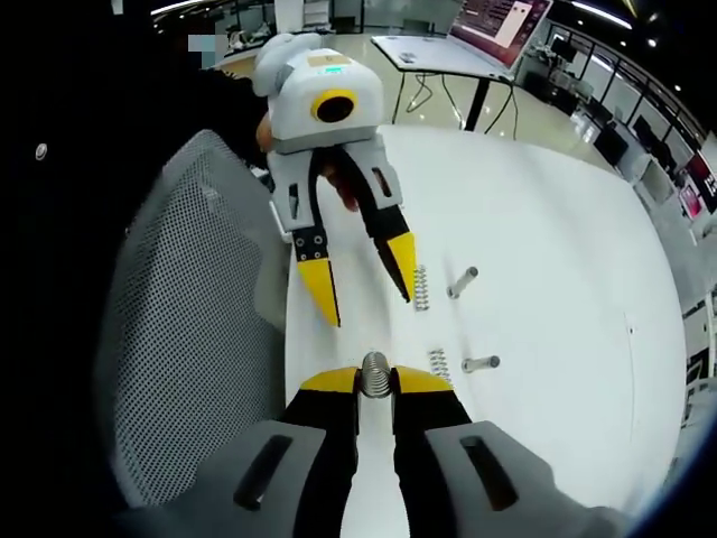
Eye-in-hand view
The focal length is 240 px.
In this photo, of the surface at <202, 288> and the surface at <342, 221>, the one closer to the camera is the surface at <202, 288>.
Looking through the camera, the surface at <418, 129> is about 423 mm away.
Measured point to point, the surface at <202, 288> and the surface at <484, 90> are 850 mm apart.
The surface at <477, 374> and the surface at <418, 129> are 447 mm apart.
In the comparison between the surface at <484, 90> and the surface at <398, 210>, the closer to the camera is the surface at <398, 210>.
